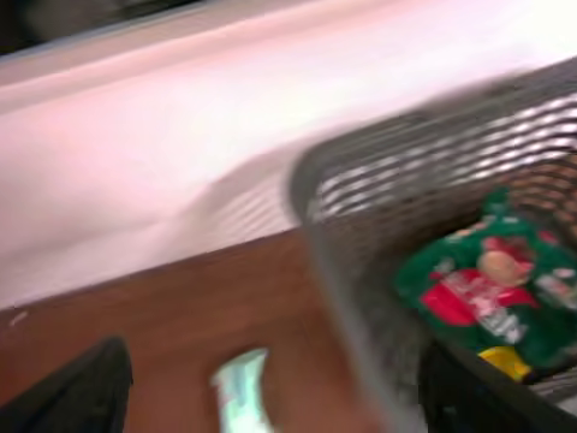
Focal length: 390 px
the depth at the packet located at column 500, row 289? Around 48.4cm.
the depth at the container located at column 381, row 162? Around 44.8cm.
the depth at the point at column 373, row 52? Around 44.5cm.
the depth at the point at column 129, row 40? Around 39.4cm.
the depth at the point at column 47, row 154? Around 45.2cm.
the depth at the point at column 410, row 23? Around 42.8cm.
